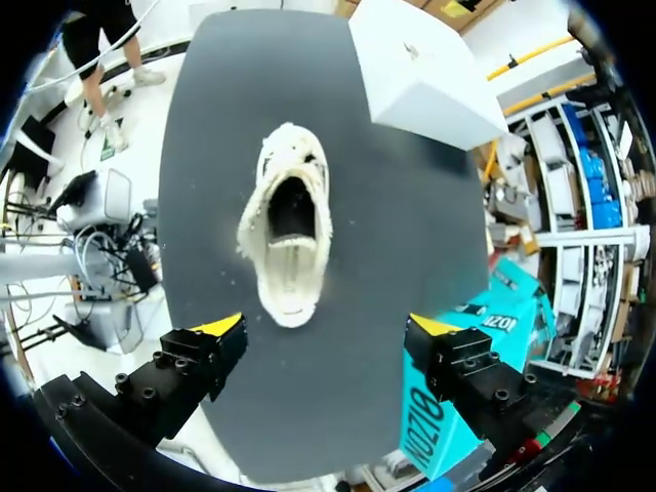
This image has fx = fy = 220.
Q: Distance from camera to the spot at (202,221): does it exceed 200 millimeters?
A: Yes.
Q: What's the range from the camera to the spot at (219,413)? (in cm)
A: 25.1 centimeters or so.
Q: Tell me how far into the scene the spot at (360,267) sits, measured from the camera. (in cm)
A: Approximately 33.5 centimeters.
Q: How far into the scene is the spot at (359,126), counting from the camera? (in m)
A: Roughly 0.343 meters from the viewpoint.
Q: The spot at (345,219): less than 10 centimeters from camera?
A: No.
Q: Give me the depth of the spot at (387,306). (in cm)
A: The camera is 34.8 centimeters from the spot at (387,306).
